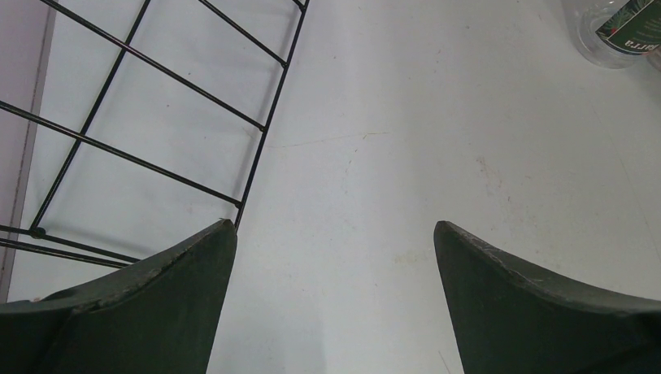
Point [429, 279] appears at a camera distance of 35.9 cm.
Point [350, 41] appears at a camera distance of 43.8 cm.
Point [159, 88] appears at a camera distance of 41.3 cm.
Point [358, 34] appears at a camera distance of 44.2 cm.
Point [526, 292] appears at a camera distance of 7.5 cm.
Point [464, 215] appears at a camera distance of 37.9 cm.
